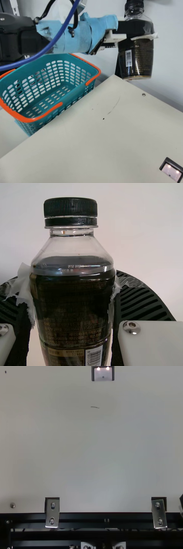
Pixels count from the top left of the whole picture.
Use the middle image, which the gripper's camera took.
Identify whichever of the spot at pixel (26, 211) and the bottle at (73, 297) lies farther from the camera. The spot at pixel (26, 211).
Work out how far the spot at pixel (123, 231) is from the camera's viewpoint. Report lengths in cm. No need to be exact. 44 cm.
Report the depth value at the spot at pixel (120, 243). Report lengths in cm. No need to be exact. 47 cm.
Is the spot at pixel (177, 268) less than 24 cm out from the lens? No.
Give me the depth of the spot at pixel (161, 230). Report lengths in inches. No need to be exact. 18 in.
